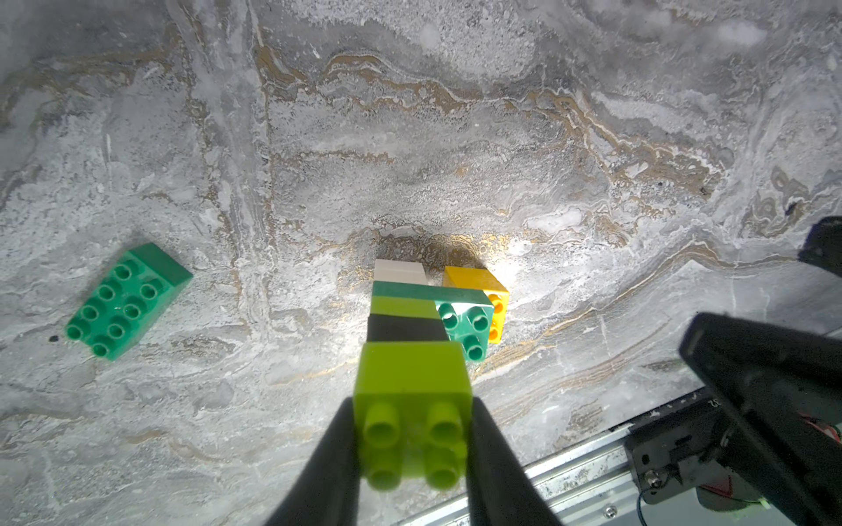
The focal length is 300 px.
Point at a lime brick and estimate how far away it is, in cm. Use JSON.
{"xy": [413, 395], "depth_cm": 7.4}
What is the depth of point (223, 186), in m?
0.180
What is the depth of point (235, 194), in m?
0.182
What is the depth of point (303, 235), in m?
0.191
